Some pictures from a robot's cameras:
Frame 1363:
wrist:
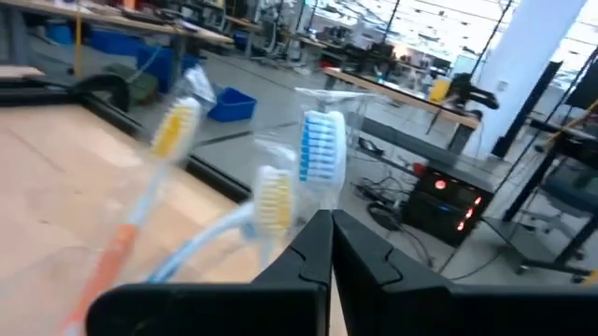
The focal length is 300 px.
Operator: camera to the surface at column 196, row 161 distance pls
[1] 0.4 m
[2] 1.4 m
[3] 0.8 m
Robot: [1] 0.4 m
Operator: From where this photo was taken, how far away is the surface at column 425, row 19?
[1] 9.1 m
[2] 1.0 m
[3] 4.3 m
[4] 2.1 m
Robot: [3] 4.3 m
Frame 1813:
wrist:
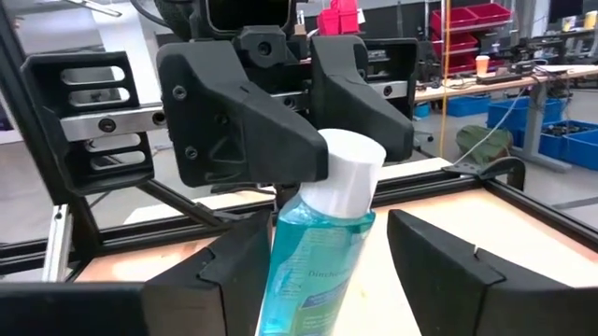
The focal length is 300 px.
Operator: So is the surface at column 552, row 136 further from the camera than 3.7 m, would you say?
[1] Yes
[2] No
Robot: [2] No
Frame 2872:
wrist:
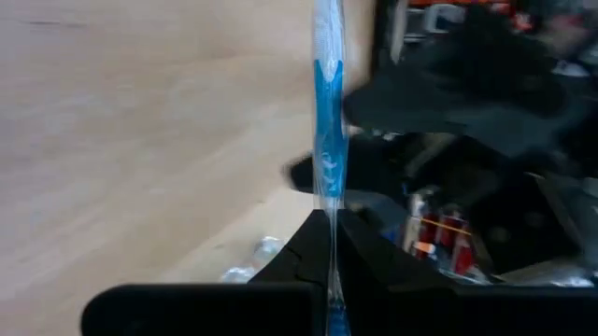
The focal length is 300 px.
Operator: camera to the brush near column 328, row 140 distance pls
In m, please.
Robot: 0.1 m
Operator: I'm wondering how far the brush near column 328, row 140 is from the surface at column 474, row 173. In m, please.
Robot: 0.1 m
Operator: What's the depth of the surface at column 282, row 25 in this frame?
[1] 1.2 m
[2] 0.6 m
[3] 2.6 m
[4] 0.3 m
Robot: [4] 0.3 m
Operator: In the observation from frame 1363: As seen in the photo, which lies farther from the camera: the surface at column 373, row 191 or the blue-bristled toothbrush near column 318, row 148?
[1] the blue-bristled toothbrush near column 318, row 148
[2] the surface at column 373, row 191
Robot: [2] the surface at column 373, row 191
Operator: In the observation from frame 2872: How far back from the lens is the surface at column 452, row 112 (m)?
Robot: 0.1 m
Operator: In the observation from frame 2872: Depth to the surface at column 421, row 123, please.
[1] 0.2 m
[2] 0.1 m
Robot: [2] 0.1 m
